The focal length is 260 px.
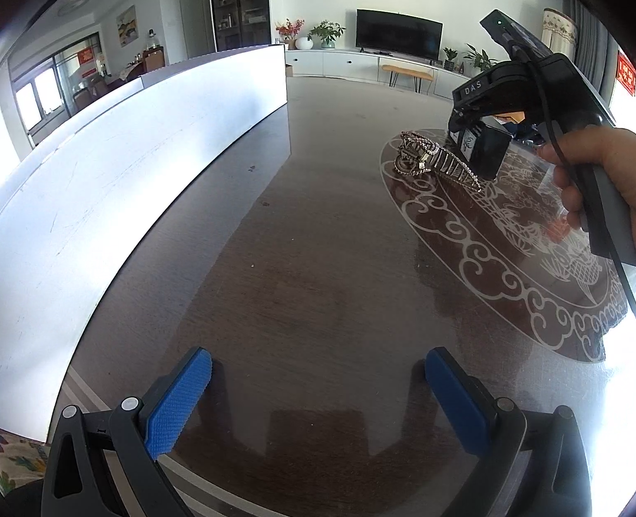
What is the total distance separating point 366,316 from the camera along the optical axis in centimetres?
12.7

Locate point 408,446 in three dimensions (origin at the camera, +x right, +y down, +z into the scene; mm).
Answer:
(41, 82, 85)

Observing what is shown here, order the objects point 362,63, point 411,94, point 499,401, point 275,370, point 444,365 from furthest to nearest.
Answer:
point 362,63, point 411,94, point 275,370, point 444,365, point 499,401

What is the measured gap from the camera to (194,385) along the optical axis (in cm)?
8.6

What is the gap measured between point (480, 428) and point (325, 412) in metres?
0.066

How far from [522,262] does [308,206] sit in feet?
0.561

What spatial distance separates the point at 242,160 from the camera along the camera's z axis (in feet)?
0.739

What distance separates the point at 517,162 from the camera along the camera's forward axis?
0.870ft

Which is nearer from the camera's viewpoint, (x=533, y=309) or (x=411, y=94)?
(x=533, y=309)

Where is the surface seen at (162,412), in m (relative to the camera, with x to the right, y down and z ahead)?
(-0.050, 0.049, 0.060)

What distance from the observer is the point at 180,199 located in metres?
0.191

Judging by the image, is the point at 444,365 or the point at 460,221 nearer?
the point at 444,365

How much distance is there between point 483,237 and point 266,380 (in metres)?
0.177

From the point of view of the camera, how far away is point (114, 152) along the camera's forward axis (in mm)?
115

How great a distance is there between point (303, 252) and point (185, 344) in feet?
0.283

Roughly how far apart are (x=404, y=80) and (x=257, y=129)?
2.554 m

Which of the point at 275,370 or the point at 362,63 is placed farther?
the point at 362,63

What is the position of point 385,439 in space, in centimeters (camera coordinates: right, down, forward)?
(3.0, 7.8, 8.8)

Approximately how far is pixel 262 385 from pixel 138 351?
0.076 meters

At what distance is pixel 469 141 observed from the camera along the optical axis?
21.4 centimetres

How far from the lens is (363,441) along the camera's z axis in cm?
8.8

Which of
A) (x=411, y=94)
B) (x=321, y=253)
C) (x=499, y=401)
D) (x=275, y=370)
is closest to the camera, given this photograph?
(x=499, y=401)

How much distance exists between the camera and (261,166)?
0.709ft
